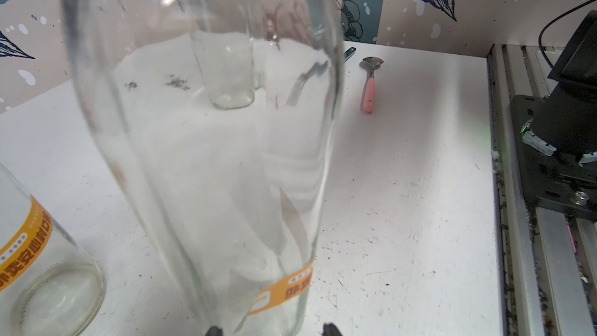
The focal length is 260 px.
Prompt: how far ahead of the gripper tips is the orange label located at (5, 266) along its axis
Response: 4.7 cm from the fingertips.

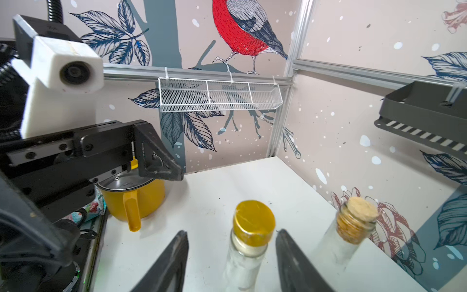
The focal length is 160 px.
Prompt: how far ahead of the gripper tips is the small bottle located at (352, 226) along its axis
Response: 3.9 cm from the fingertips.

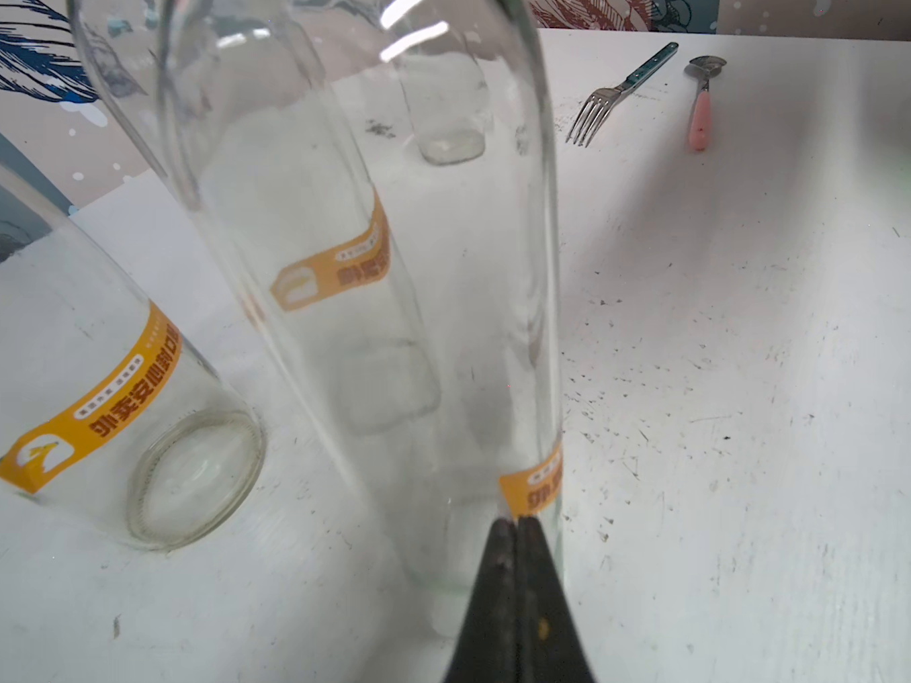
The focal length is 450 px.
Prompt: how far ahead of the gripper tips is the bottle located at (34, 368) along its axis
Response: 5.5 cm from the fingertips.

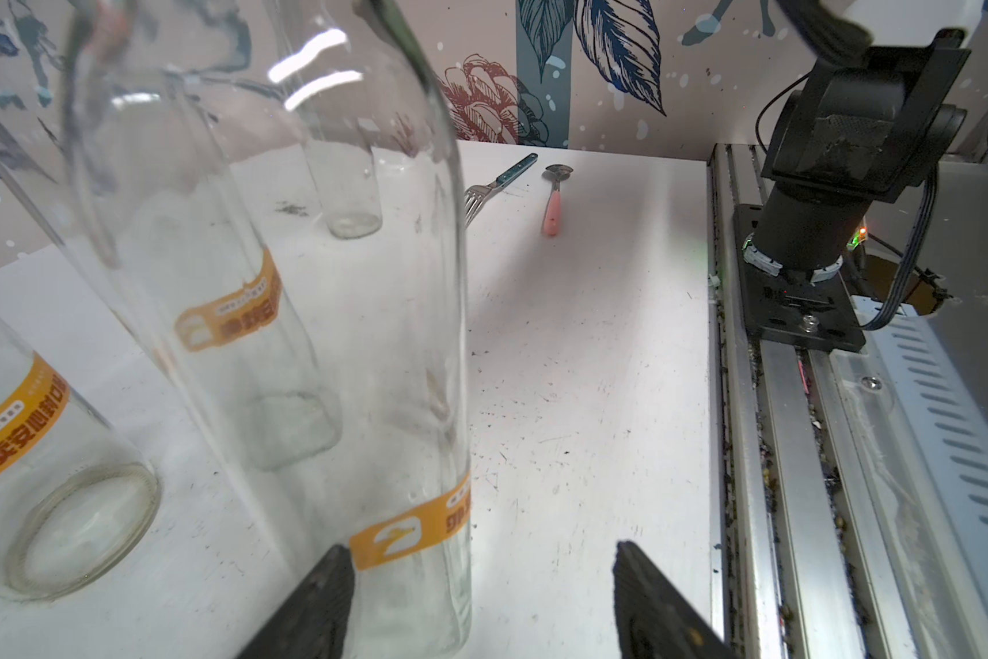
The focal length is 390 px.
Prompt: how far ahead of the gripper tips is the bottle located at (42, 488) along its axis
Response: 5.9 cm from the fingertips.

